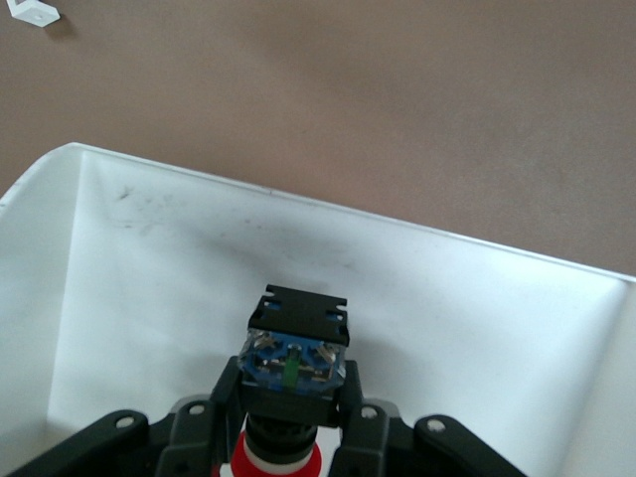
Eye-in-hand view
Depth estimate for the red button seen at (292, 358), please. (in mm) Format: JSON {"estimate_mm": 136}
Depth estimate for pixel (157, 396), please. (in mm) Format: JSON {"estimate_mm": 199}
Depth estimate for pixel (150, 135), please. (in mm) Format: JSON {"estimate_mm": 327}
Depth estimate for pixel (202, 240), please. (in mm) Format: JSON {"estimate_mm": 188}
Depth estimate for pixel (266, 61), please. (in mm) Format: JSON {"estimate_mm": 301}
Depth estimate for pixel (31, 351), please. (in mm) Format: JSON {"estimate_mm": 193}
